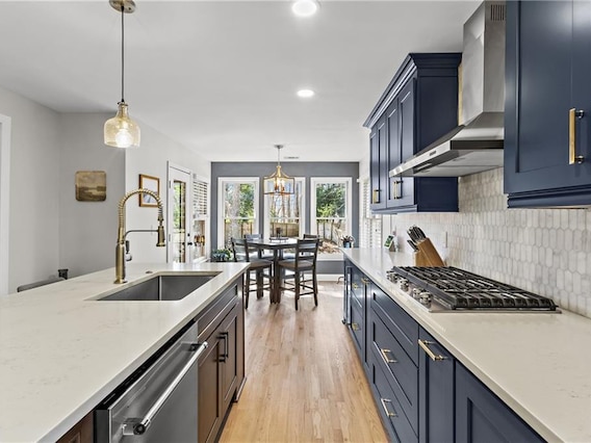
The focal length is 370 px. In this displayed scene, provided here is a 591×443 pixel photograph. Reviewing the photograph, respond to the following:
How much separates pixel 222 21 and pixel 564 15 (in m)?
1.65

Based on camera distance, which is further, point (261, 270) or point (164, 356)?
point (261, 270)

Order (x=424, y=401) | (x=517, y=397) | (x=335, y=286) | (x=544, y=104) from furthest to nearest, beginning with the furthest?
(x=335, y=286) > (x=424, y=401) > (x=544, y=104) > (x=517, y=397)

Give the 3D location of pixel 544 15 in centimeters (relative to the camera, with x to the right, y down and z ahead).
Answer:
(80, -66, 116)

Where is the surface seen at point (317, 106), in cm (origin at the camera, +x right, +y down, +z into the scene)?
(22, -112, 361)

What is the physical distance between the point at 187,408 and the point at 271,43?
2.05 metres

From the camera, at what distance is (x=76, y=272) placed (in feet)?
13.4

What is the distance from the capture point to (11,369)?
0.91m

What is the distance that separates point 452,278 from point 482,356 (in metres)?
1.11

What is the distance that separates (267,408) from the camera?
2.50 metres

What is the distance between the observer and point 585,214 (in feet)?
4.62

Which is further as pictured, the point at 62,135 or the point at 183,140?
the point at 183,140

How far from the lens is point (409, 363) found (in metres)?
1.64

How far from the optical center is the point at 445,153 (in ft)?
5.54

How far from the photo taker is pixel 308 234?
23.6 ft

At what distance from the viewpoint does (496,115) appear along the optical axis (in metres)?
1.61

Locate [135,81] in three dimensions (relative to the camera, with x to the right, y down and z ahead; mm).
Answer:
(-1273, -1118, 2997)

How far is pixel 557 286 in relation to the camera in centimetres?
156

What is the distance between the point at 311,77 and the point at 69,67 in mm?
1780

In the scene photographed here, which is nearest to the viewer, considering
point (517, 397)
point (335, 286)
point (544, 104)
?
point (517, 397)

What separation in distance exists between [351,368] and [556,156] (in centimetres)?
252

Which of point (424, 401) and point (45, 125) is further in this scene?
point (45, 125)

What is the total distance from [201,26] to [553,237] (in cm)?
212
